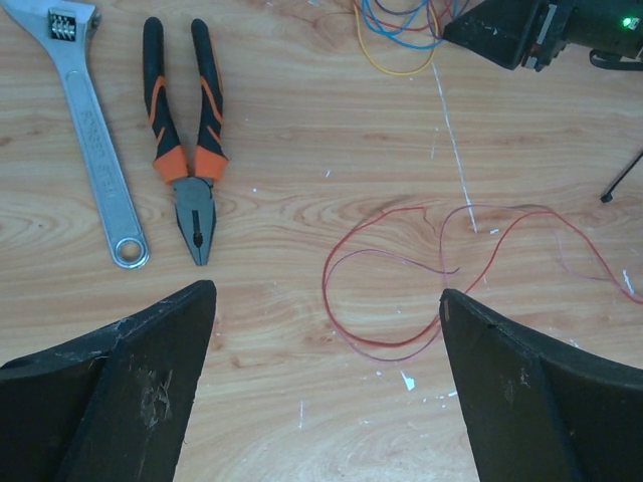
Please tell me the depth of point column 208, row 259 as seen from the camera. Use metres. Answer in JSON.
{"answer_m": 0.311}
how far away is point column 208, row 259 from point column 605, row 157
Use metres. Answer in JSON.
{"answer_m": 0.408}
how far point column 158, row 36 from point column 230, row 152
Use metres. Answer in JSON.
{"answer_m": 0.103}
How far is point column 605, row 157 from me, looking through this camera, in metres? Answer in JSON.
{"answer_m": 0.404}
Q: distance between point column 122, row 237 and point column 372, row 253, in metres? Answer in JSON.
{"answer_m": 0.199}
From the camera's point of view, is point column 115, row 212 more than 0.7 m away? Answer in JSON.
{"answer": false}
